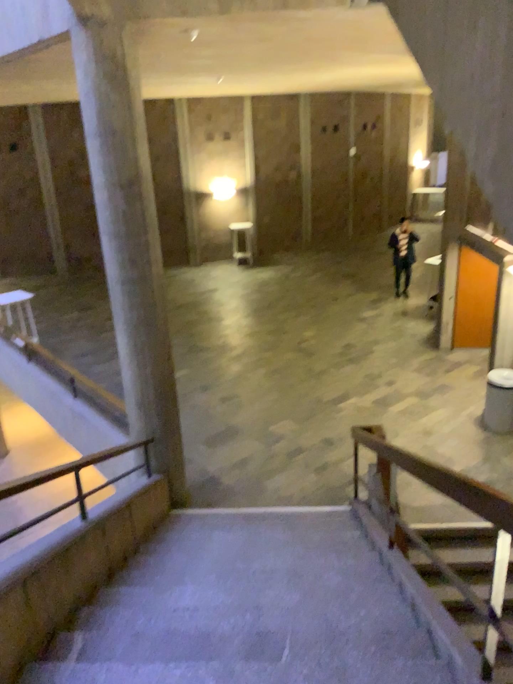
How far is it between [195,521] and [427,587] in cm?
242

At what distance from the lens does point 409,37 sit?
153 inches

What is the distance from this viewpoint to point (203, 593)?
337cm

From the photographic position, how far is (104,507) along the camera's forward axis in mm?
3809

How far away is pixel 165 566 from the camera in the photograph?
152 inches

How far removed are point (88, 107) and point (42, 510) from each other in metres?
3.28

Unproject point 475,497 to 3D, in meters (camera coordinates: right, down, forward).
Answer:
(0.87, 0.64, 2.25)

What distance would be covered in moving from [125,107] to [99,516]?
3.39m

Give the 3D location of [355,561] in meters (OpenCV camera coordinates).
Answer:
(0.69, 1.56, 3.92)

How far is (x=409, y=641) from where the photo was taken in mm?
2672

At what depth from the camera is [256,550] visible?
412 cm

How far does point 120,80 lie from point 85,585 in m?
3.93

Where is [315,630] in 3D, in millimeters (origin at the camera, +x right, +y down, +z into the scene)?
(301, 1486, 2852)

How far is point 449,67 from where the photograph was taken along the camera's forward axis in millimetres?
2955

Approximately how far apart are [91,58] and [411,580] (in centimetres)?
450

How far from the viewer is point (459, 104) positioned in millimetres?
2869

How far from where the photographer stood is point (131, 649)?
267cm
